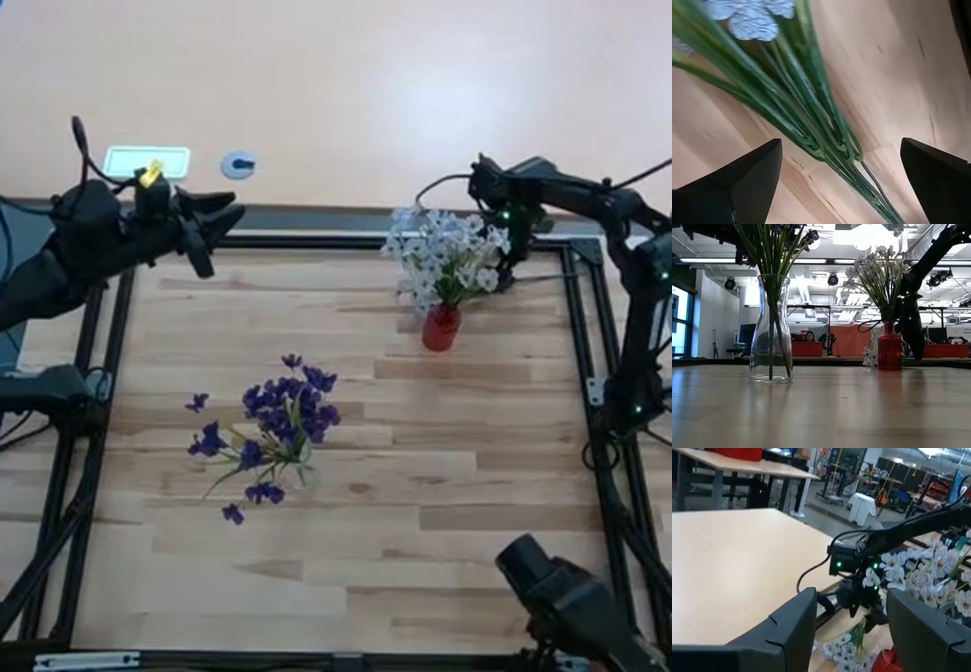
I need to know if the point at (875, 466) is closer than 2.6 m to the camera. no
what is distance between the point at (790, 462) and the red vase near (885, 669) 4.24 m
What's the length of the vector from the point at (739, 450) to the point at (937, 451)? Looks like 4.27 m.
